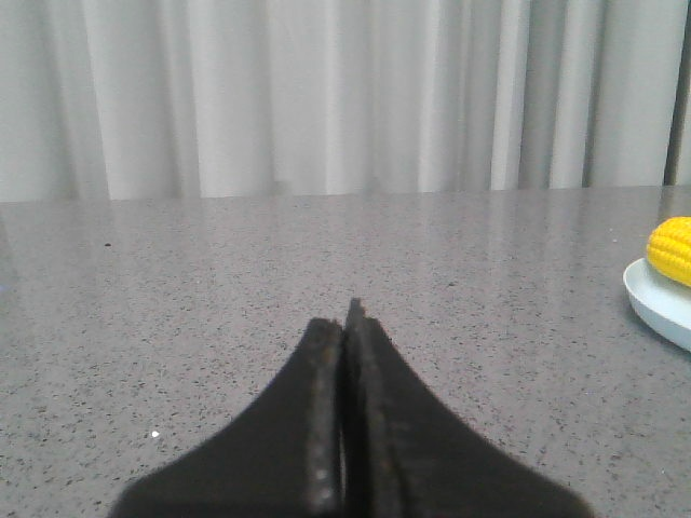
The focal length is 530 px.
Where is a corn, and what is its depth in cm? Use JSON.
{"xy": [671, 240], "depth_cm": 38.8}
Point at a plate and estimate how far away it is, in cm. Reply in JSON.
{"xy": [665, 317], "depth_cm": 32.0}
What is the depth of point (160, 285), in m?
0.447
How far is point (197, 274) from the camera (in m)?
0.466
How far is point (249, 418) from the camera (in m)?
0.077
